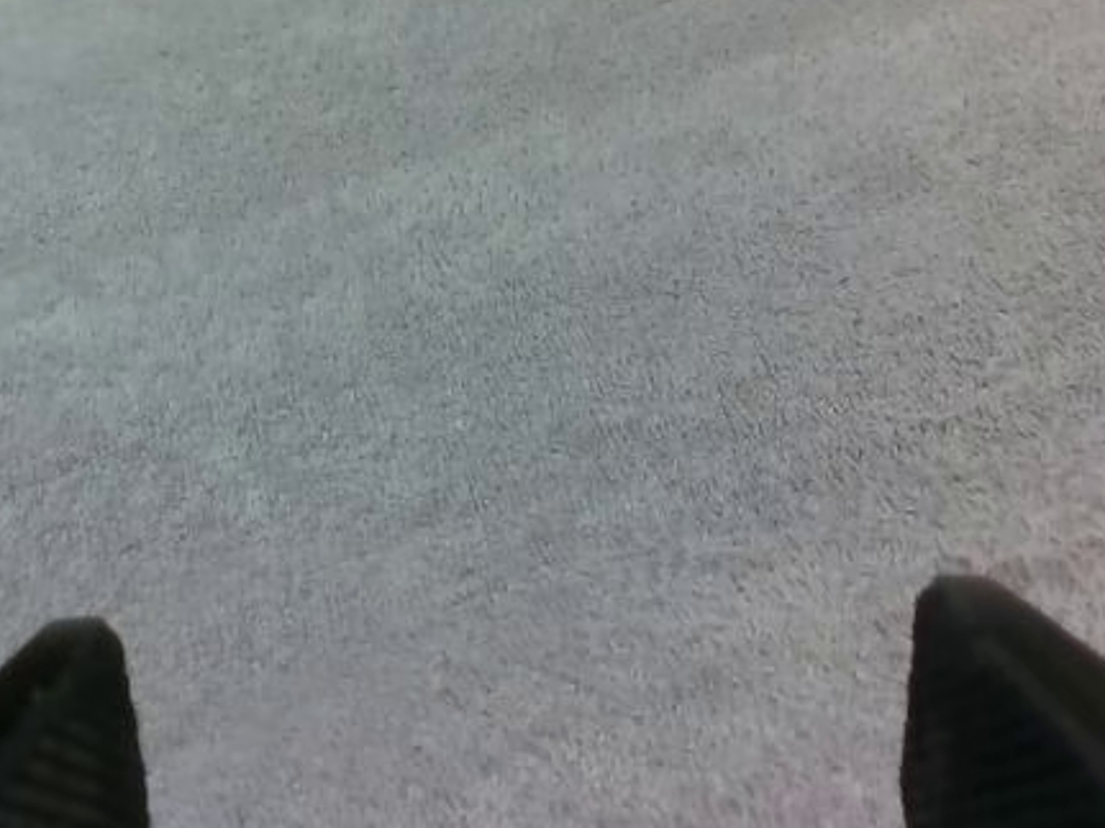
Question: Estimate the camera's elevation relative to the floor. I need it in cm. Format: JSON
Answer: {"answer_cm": 30.4}

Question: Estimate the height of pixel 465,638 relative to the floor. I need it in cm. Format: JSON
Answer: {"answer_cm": 0.0}

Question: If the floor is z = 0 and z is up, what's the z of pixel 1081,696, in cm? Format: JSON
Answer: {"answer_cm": 22.8}

